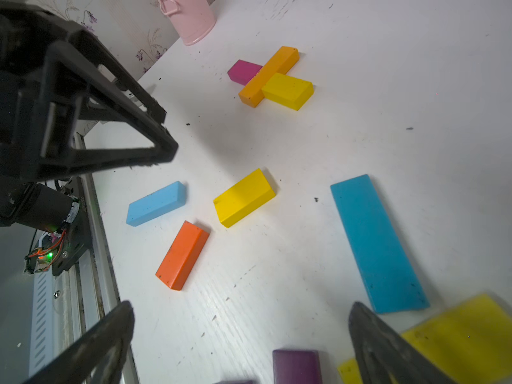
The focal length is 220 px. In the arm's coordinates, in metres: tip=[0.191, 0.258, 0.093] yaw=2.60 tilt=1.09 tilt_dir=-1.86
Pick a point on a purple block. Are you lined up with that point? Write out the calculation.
Purple block: at (296, 366)
Going straight down, the gripper lands at: (288, 324)
Gap right in the picture ≈ 0.005 m
Gap up in the picture ≈ -0.022 m
Picture right, in the arm's axes = (cos(yaw), sin(yaw)) = (cos(2.60), sin(2.60)) = (-0.857, 0.516)
Picture up, in the arm's axes = (-sin(yaw), cos(yaw)) = (-0.516, -0.857)
Move = gap right × picture right + gap up × picture up = 0.005 × (-0.857, 0.516) + (-0.022) × (-0.516, -0.857) = (0.007, 0.021) m
Target = tip + move = (0.191, 0.258) + (0.007, 0.021) = (0.198, 0.279) m
Distance to move = √(0.007² + 0.021²) = 0.022 m
Lined up (within 0.02 m)? 0.022 ≥ 0.02, so no
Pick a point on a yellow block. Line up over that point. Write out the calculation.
Yellow block: at (473, 335)
Going straight down, the gripper lands at: (288, 324)
Gap right in the picture ≈ 0.099 m
Gap up in the picture ≈ -0.007 m
Picture right, in the arm's axes = (cos(yaw), sin(yaw)) = (cos(2.60), sin(2.60)) = (-0.857, 0.516)
Picture up, in the arm's axes = (-sin(yaw), cos(yaw)) = (-0.516, -0.857)
Move = gap right × picture right + gap up × picture up = 0.099 × (-0.857, 0.516) + (-0.007) × (-0.516, -0.857) = (-0.081, 0.057) m
Target = tip + move = (0.191, 0.258) + (-0.081, 0.057) = (0.110, 0.315) m
Distance to move = √((-0.081)² + 0.057²) = 0.099 m
Lined up before the move (within 0.02 m)? 0.099 ≥ 0.02, so no
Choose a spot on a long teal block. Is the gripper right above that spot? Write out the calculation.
Long teal block: at (376, 243)
Going straight down, the gripper lands at: (288, 324)
Gap right in the picture ≈ 0.071 m
Gap up in the picture ≈ 0.044 m
Picture right, in the arm's axes = (cos(yaw), sin(yaw)) = (cos(2.60), sin(2.60)) = (-0.857, 0.516)
Picture up, in the arm's axes = (-sin(yaw), cos(yaw)) = (-0.516, -0.857)
Move = gap right × picture right + gap up × picture up = 0.071 × (-0.857, 0.516) + 0.044 × (-0.516, -0.857) = (-0.084, -0.001) m
Target = tip + move = (0.191, 0.258) + (-0.084, -0.001) = (0.107, 0.257) m
Distance to move = √((-0.084)² + (-0.001)²) = 0.084 m
Lined up (within 0.02 m)? 0.084 ≥ 0.02, so no
